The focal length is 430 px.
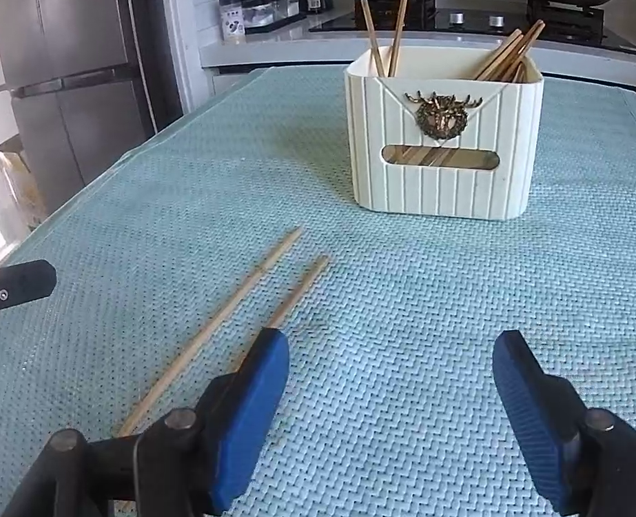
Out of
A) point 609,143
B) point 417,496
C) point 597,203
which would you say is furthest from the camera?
point 609,143

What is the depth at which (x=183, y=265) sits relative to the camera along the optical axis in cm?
35.2

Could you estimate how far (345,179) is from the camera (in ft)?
1.400

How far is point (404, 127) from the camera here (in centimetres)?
31.3

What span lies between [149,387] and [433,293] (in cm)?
20.4

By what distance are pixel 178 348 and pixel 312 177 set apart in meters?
0.233

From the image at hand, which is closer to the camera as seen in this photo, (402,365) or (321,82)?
(402,365)

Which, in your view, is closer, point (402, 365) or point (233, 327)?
point (402, 365)

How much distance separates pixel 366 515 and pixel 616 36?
108.7cm

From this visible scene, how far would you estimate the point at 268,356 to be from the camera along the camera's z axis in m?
0.111

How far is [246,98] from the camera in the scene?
697 millimetres

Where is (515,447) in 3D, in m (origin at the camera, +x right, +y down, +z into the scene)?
(0.098, 0.102, 0.189)

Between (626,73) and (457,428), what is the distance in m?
0.737

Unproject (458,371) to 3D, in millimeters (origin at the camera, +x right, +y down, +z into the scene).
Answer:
(81, 68, 234)

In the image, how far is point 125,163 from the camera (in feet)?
1.781

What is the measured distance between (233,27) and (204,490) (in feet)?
3.341

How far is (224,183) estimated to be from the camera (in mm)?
458

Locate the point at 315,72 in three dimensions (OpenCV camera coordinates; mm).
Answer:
(-14, -360, 771)

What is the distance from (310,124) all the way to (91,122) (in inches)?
35.18

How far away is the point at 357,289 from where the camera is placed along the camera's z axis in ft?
0.981

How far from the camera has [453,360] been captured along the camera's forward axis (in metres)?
0.242

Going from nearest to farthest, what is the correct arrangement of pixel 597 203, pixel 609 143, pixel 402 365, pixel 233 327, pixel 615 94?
1. pixel 402 365
2. pixel 233 327
3. pixel 597 203
4. pixel 609 143
5. pixel 615 94

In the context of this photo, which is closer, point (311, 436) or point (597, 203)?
point (311, 436)
